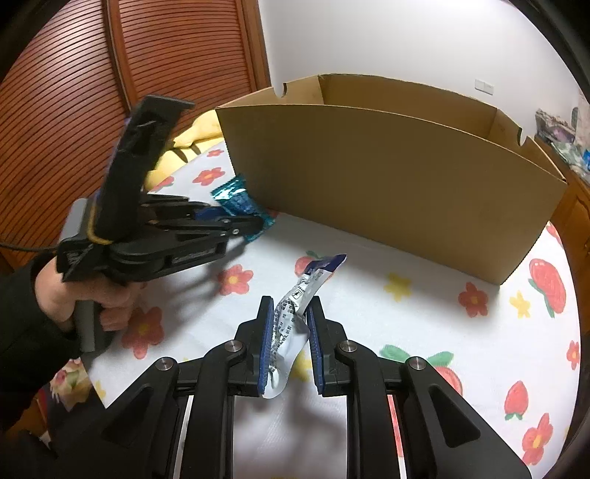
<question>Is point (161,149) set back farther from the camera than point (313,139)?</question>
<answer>No</answer>
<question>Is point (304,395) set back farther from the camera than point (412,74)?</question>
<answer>No</answer>
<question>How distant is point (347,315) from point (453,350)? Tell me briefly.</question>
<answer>Roughly 91 mm.</answer>
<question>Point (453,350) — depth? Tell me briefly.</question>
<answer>Point (453,350) sits about 122 mm away.</answer>
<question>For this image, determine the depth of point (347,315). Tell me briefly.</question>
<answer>The depth is 161 mm.</answer>
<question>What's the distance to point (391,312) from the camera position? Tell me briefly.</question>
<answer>That's 156 mm.</answer>
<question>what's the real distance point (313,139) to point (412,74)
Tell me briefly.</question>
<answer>Around 1922 mm, point to point.</answer>
